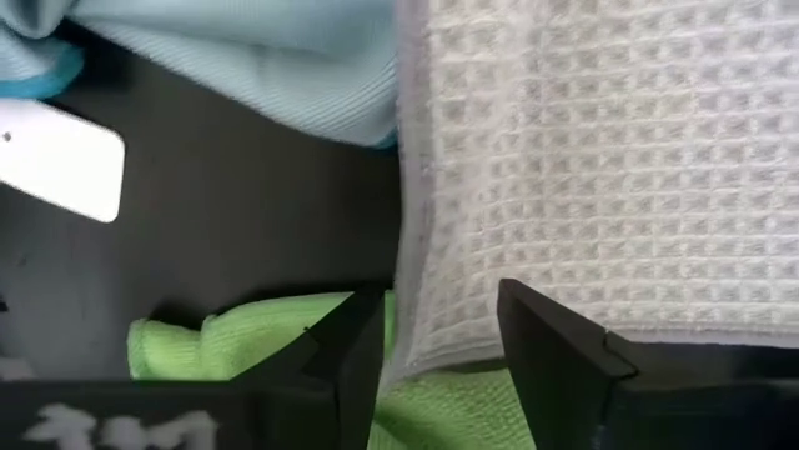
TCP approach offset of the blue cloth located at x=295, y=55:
0.018m.
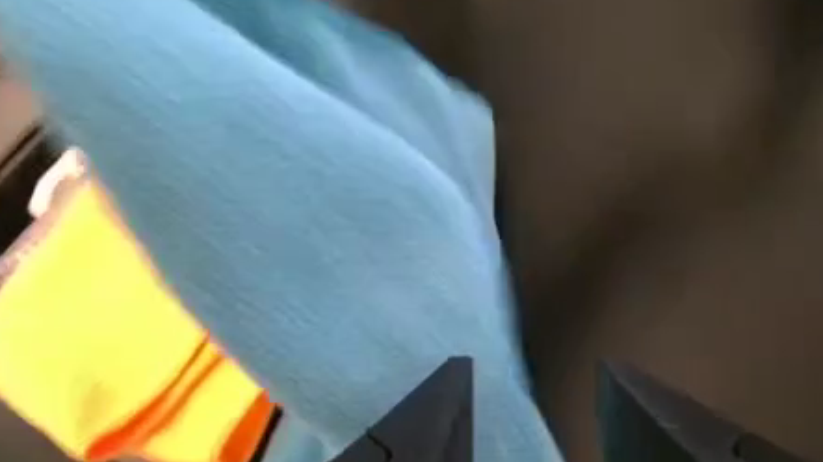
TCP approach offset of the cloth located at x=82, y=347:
0.145m.
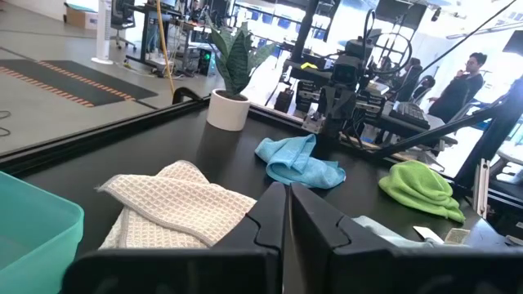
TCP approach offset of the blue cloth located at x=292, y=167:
0.343m.
